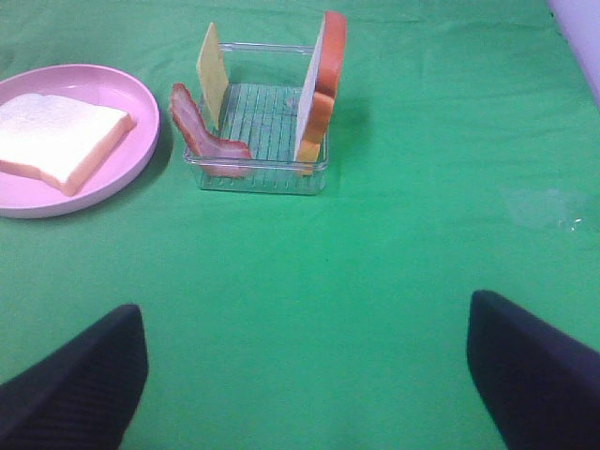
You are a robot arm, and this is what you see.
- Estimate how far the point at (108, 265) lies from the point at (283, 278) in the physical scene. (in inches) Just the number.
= 5.9
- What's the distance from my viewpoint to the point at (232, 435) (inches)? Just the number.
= 12.7
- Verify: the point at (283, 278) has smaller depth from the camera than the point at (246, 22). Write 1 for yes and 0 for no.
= 1
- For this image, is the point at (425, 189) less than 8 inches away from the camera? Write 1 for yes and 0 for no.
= 0
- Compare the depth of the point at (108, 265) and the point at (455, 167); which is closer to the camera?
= point at (108, 265)
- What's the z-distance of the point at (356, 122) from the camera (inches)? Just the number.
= 20.9
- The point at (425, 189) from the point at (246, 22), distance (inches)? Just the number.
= 14.2
